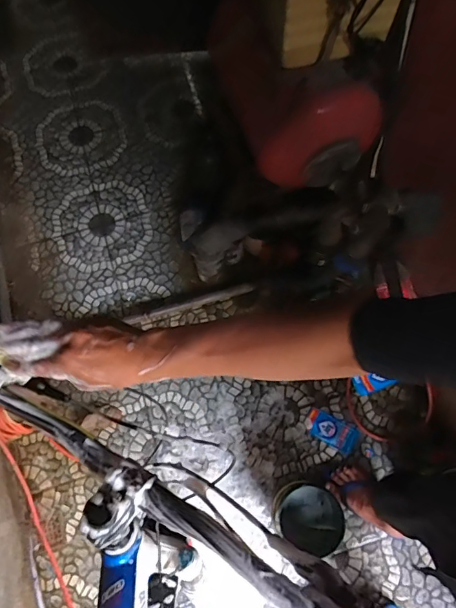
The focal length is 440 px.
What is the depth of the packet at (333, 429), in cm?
131.1
